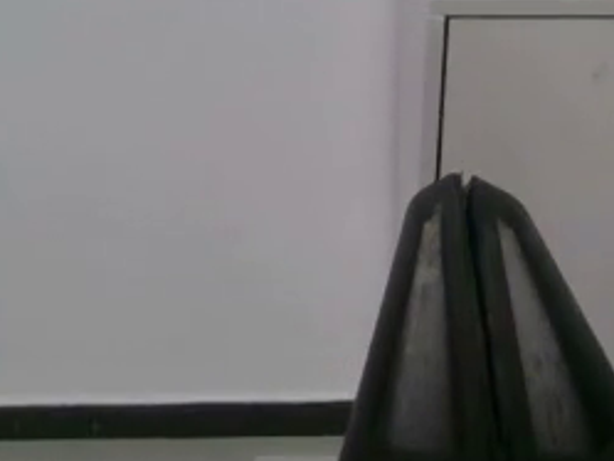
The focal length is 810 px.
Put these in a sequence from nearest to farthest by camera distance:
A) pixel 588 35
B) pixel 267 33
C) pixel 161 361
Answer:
pixel 588 35, pixel 267 33, pixel 161 361

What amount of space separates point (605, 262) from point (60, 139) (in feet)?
1.525

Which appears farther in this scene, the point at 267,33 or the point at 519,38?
the point at 267,33

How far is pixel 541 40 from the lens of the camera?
1.195 ft

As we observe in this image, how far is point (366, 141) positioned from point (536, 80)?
32.1 cm

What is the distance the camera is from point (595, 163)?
408mm

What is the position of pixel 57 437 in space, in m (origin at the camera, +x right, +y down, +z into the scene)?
(-0.278, 0.235, 0.940)

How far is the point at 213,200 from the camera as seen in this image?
0.738 metres

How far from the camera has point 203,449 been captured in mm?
937

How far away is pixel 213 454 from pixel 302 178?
15.11 inches

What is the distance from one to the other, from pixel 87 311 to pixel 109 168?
179mm

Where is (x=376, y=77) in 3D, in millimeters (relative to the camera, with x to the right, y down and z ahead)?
(58, -125, 657)

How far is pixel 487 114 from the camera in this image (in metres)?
0.388

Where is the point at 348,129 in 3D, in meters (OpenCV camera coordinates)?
(0.037, -0.086, 0.687)

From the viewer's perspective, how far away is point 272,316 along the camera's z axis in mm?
829

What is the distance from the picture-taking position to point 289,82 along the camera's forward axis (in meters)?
0.663

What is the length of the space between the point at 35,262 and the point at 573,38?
0.583 metres

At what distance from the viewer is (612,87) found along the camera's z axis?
1.245 feet

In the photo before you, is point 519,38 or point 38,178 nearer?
point 519,38

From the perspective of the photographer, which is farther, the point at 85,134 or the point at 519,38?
the point at 85,134

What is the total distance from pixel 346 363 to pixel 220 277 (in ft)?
0.573

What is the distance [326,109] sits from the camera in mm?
676

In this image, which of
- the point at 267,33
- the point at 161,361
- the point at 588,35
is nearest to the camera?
the point at 588,35
